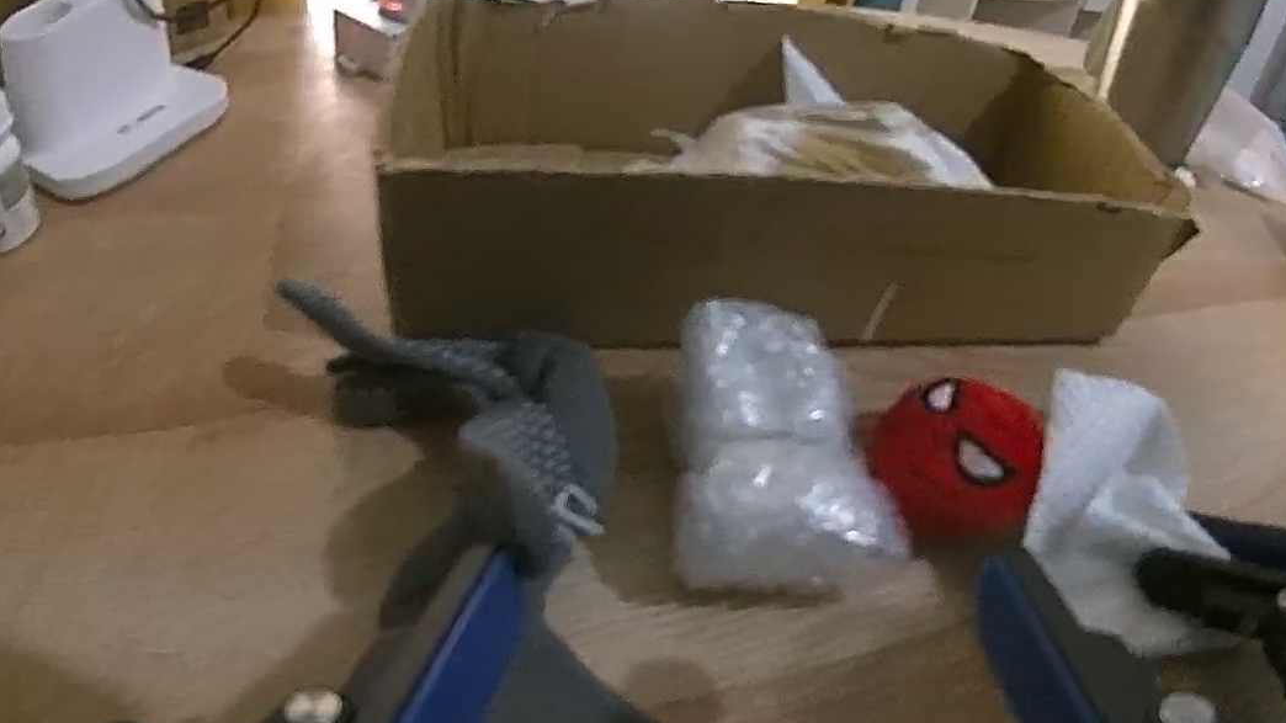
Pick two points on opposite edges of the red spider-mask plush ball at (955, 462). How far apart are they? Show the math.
Real size ≈ 4.0 cm
Edge pixels: (955, 378), (955, 537)
Size in the image = 537 − 378 = 159 px
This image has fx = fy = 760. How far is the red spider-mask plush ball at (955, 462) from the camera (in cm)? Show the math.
Distance from the camera = focal length × real size ÷ size in the image = 760 × 4.0 ÷ 159 = 19.1 cm
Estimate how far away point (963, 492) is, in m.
0.177
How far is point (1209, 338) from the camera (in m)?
0.295
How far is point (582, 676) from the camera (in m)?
0.146
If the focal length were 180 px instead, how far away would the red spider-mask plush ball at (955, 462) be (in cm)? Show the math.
Distance from the camera = focal length × real size ÷ size in the image = 180 × 4.0 ÷ 159 = 4.5 cm
